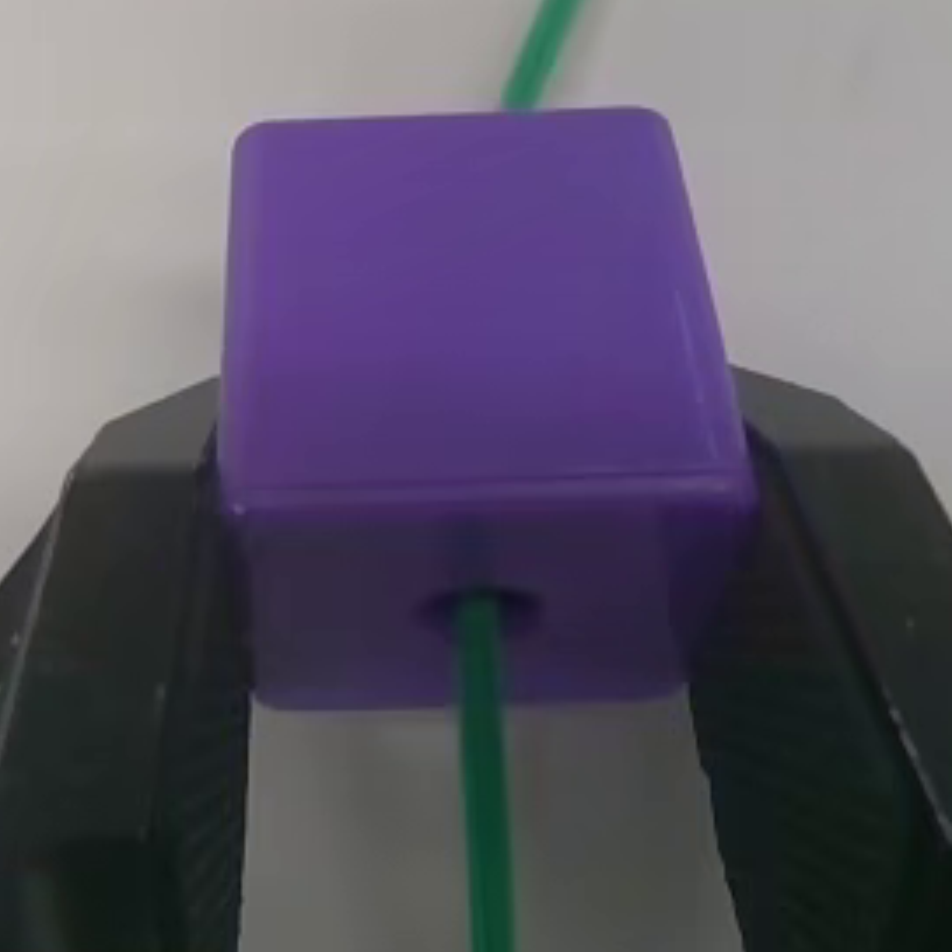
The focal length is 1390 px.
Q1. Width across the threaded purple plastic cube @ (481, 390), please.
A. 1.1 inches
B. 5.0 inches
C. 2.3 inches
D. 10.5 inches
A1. A. 1.1 inches

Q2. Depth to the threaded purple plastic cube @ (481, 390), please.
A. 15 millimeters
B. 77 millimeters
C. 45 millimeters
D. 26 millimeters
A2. B. 77 millimeters

